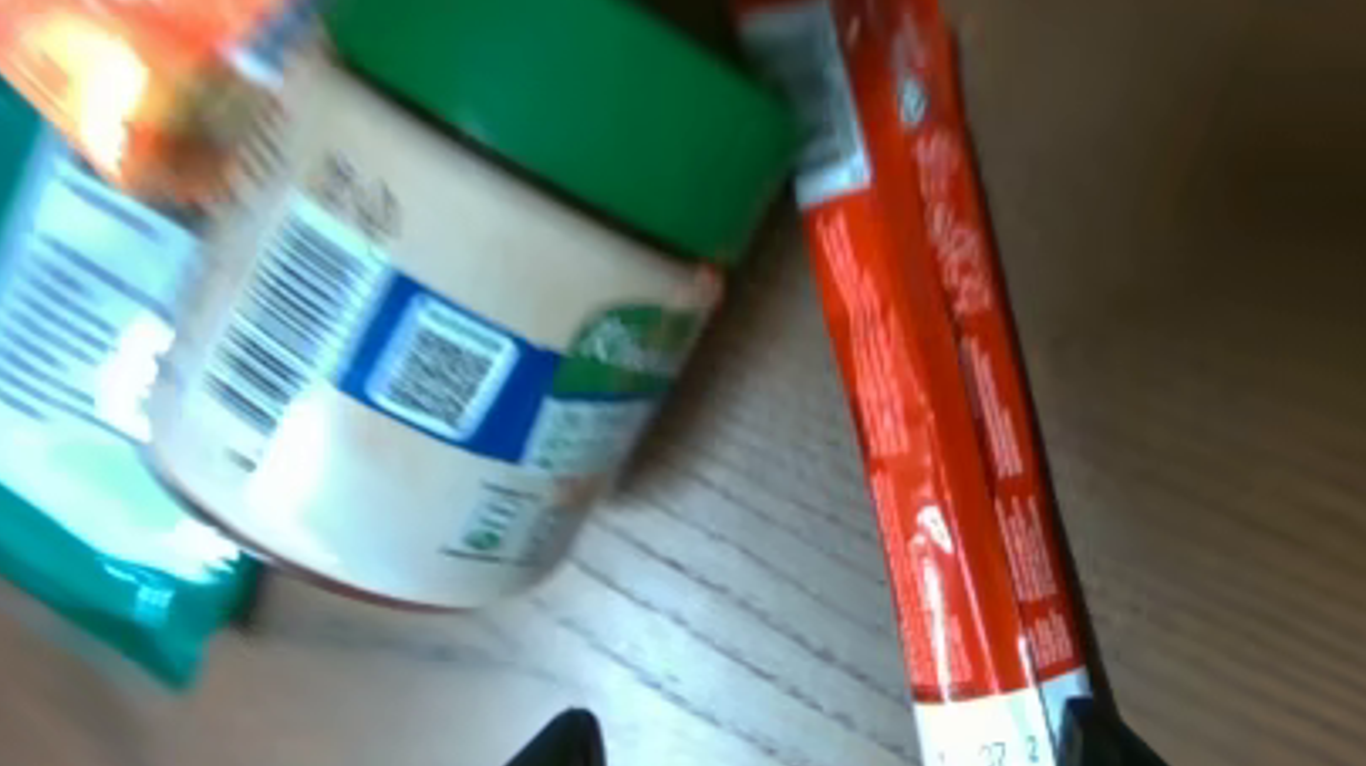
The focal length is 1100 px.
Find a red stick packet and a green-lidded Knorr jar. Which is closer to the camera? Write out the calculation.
Red stick packet: at (841, 18), depth ≈ 18.2 cm
Green-lidded Knorr jar: at (521, 163), depth ≈ 13.0 cm
Comparison: 13.0 < 18.2
Closer: green-lidded Knorr jar
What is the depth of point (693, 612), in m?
0.197
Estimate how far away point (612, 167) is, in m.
0.133
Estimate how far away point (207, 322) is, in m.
0.138
